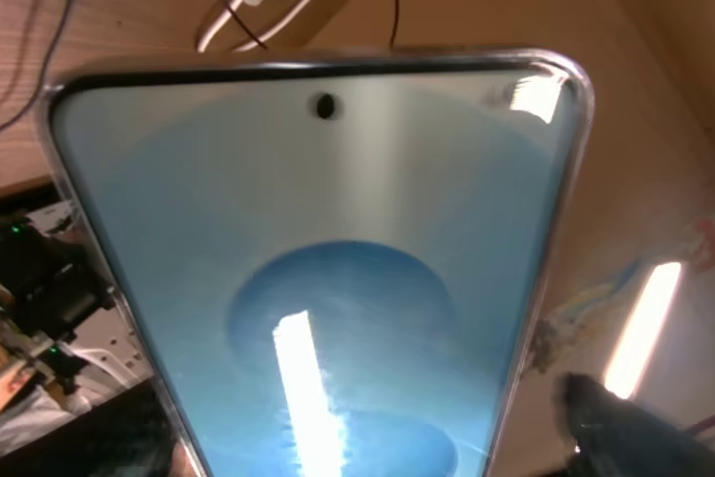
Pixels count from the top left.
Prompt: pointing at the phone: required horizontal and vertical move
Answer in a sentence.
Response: The offset is 0.9 centimetres to the left and 4.8 centimetres up.

